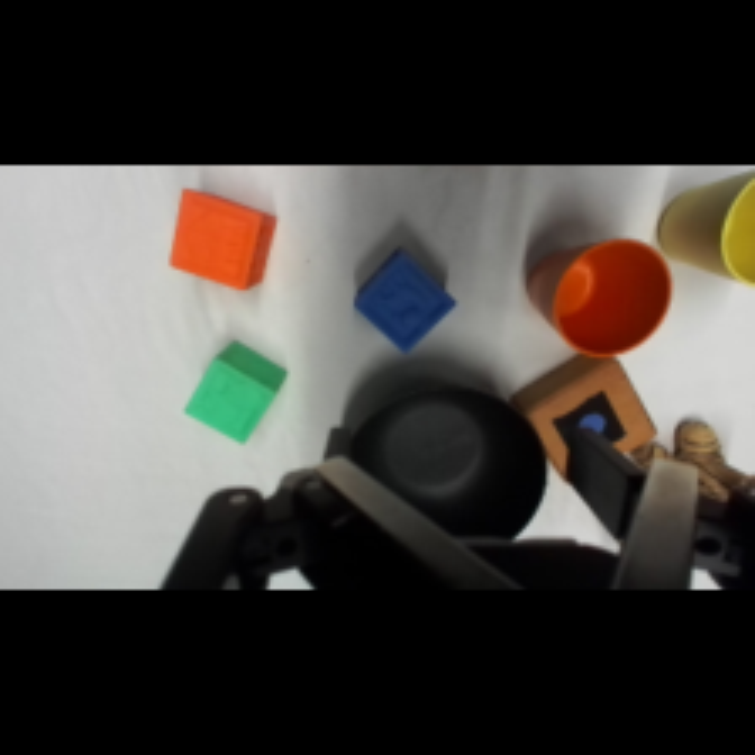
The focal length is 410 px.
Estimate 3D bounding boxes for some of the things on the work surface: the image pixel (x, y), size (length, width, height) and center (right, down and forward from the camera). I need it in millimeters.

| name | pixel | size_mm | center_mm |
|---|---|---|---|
| orange block | [220, 240] | [60, 55, 55] | [-111, -104, 312] |
| green block | [240, 385] | [63, 54, 52] | [-115, 10, 350] |
| orange cup | [608, 298] | [82, 75, 78] | [158, -63, 314] |

